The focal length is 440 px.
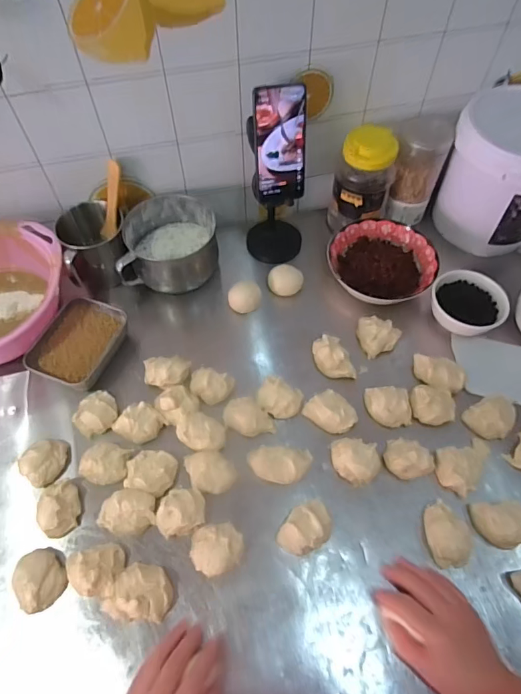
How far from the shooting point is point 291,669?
468mm

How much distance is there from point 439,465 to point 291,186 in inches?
18.39

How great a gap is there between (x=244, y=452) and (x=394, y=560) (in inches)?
8.85

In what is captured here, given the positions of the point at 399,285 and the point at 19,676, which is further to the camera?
the point at 399,285

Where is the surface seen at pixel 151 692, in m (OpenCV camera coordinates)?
(-0.105, 0.333, 0.422)

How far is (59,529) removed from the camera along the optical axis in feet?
1.710

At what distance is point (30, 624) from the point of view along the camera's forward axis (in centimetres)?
52.9

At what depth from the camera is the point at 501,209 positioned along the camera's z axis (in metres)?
0.709

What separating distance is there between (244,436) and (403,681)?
33.0 cm

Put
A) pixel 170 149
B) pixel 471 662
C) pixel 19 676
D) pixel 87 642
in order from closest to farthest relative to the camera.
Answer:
pixel 471 662 < pixel 19 676 < pixel 87 642 < pixel 170 149

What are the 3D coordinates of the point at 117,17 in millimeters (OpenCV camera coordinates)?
(-170, -392, 522)

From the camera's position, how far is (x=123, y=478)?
562 millimetres

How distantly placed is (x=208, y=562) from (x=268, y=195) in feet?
1.744

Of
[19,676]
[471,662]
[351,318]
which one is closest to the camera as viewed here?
[471,662]

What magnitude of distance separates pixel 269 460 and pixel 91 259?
0.426m

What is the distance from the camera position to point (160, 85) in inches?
23.64

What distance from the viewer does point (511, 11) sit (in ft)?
2.104

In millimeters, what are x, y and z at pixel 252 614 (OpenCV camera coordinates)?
(-9, 303, 496)

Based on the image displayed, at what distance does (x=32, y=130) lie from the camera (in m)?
0.608

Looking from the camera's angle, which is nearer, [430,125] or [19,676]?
[19,676]

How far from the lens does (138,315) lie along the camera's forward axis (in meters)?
0.767

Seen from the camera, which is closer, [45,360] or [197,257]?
[45,360]

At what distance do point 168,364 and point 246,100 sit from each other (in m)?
0.406
